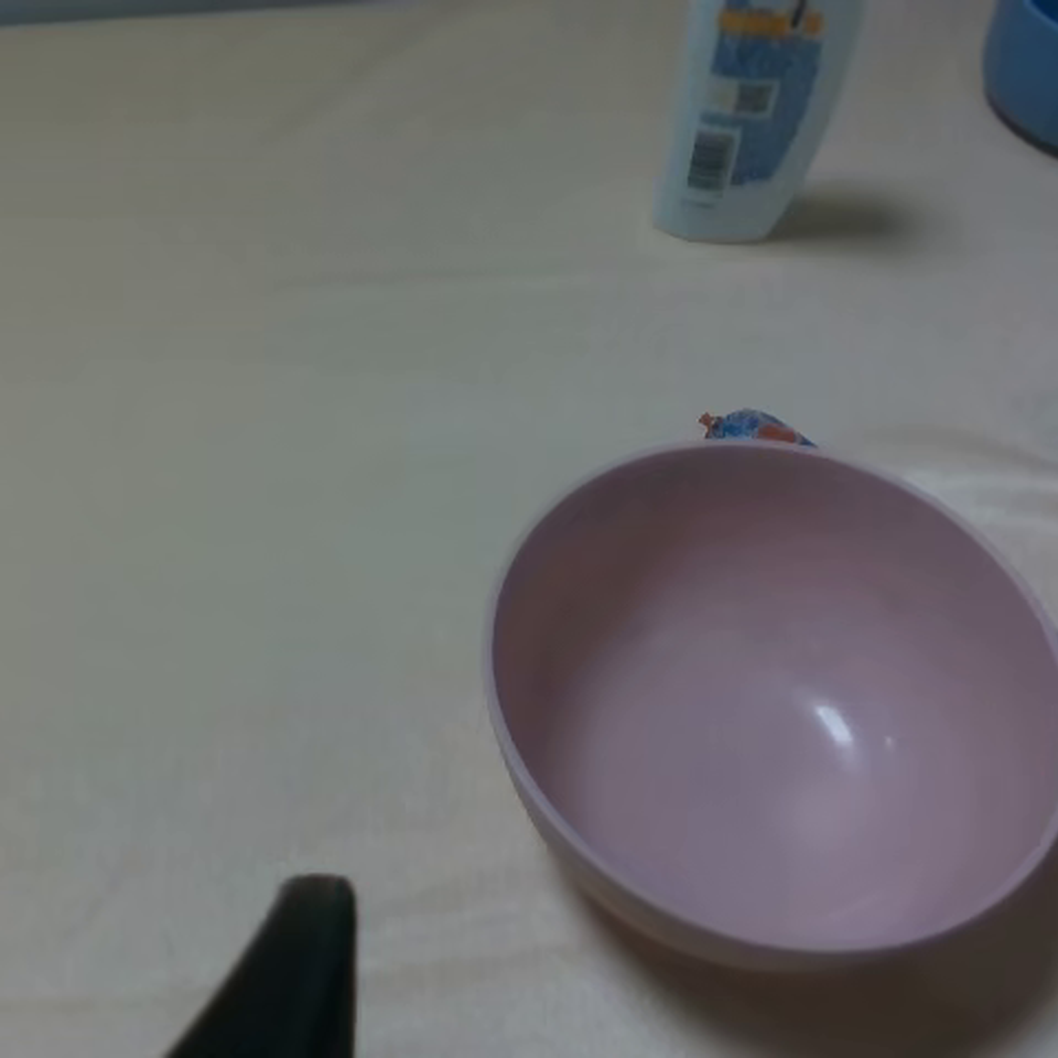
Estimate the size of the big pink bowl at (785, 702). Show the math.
Physical size ≈ 14.8 cm
Edges: (504, 766), (1056, 637)
Apparent size = √((1056 − 504)² + (766 − 637)²) = 567 px
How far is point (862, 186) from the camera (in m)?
0.56
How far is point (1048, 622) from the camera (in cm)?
34.6
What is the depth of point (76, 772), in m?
0.40
